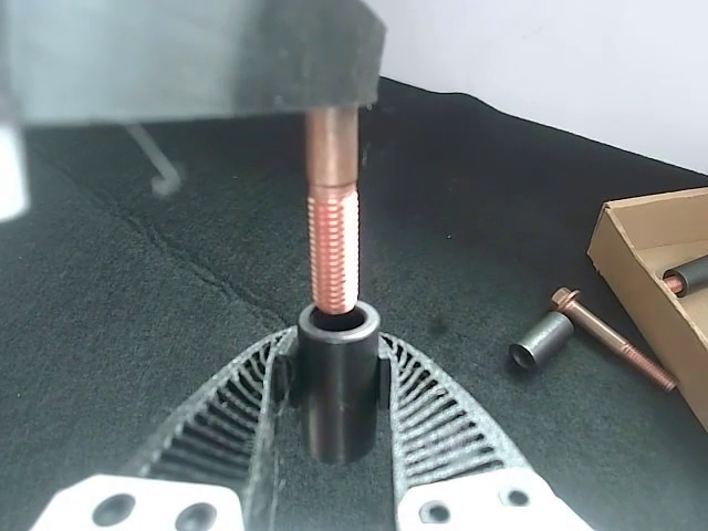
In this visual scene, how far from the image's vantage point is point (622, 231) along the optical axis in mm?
291

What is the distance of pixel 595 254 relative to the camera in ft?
1.057

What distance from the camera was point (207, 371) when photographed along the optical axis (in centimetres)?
29.4

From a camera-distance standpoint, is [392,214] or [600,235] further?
[392,214]

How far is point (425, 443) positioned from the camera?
3.66 inches

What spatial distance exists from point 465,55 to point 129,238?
0.326m

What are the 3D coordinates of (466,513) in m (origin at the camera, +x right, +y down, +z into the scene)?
(0.017, 0.038, 0.074)

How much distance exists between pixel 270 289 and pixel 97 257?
142 millimetres

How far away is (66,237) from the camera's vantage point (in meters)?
0.399

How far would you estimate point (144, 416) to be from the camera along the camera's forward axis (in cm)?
27.7

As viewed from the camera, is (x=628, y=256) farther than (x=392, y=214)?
No

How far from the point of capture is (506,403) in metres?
0.265

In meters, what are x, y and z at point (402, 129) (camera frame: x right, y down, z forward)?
(0.049, -0.121, 0.475)

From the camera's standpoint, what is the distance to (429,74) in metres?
0.487

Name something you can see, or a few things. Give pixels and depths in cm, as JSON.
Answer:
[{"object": "black sleeve", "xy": [340, 387], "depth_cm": 11.9}]

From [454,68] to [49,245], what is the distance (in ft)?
1.237

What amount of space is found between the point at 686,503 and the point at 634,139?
281 millimetres

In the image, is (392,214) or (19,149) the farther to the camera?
(19,149)
